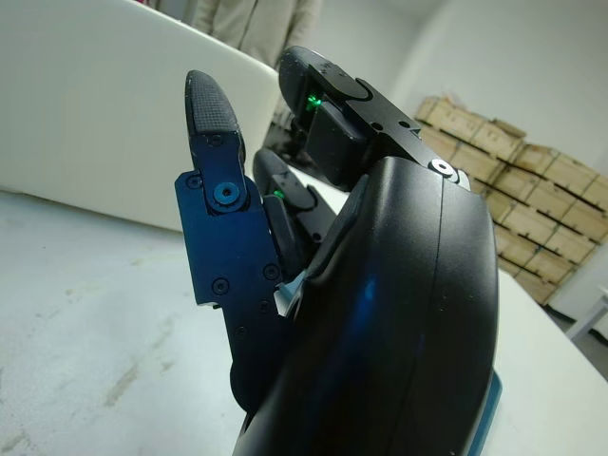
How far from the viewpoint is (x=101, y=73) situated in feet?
0.688

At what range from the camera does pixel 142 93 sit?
22.2 cm

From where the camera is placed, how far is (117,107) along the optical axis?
8.88 inches

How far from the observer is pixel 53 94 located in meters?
0.212

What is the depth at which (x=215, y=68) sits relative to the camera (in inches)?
8.72

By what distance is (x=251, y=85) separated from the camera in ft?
0.766

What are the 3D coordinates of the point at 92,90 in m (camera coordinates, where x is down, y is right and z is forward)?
(-0.102, -0.154, 0.215)

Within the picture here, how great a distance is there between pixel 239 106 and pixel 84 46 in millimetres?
114

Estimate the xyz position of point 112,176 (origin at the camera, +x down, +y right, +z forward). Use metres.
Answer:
(-0.043, -0.164, 0.255)

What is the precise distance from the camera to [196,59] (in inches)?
8.45

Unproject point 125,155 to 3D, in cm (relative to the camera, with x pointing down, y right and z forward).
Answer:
(-6.0, -14.8, 24.8)

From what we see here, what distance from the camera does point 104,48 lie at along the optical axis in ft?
0.660

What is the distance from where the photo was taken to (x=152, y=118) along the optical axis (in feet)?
0.770
